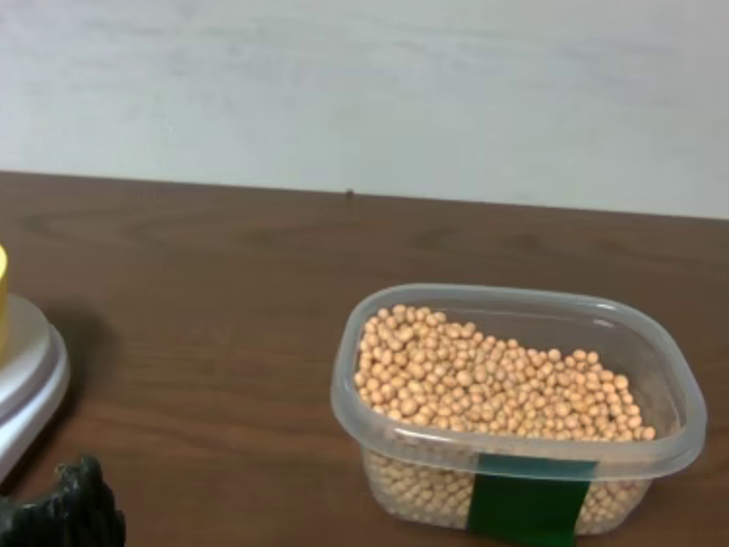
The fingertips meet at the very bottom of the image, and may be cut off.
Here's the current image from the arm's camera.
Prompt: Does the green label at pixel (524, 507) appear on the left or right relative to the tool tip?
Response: Right

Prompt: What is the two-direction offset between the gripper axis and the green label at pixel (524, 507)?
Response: Right: 4.5 centimetres / down: 12.0 centimetres

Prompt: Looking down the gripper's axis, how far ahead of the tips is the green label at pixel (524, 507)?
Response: 13.4 centimetres

